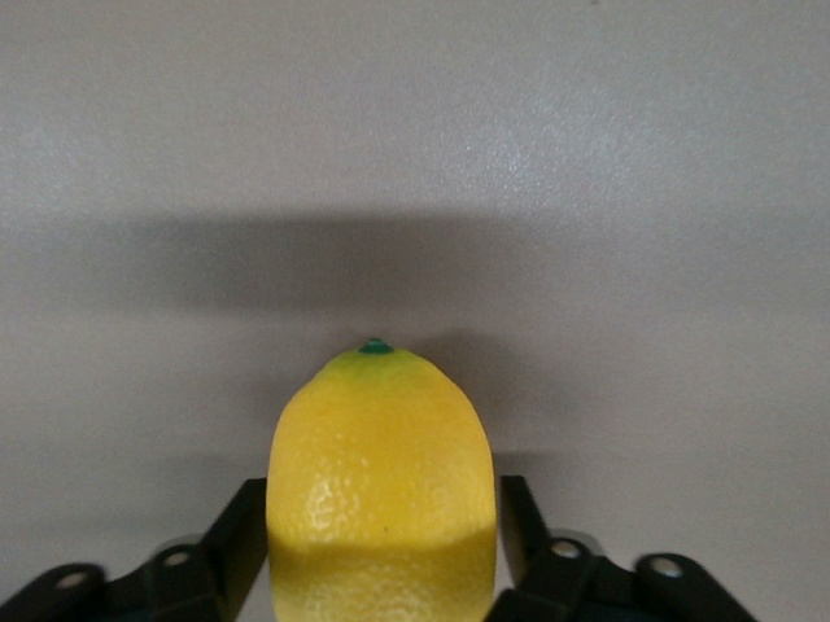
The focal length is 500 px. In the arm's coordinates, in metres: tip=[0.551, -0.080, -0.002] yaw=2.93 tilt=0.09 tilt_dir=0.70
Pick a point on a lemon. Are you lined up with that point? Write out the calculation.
Lemon: pixel (381, 499)
Spot straight below the gripper: (386, 489)
Error right in the picture ≈ 0.005 m
Error up in the picture ≈ 0.028 m
Picture right, in the arm's axes = (cos(yaw), sin(yaw)) = (cos(2.93), sin(2.93)) = (-0.978, 0.210)
Picture up, in the arm's axes = (-sin(yaw), cos(yaw)) = (-0.210, -0.978)
Move = error right * picture right + error up * picture up = 0.005 * (-0.978, 0.210) + 0.028 * (-0.210, -0.978) = (-0.011, -0.026) m
Goal = tip + move = (0.551, -0.080) + (-0.011, -0.026) = (0.540, -0.106) m
Distance to move = sqrt((-0.011)^2 + (-0.026)^2) = 0.028 m
Lined up (within 0.02 m)? 0.028 >= 0.02, so no
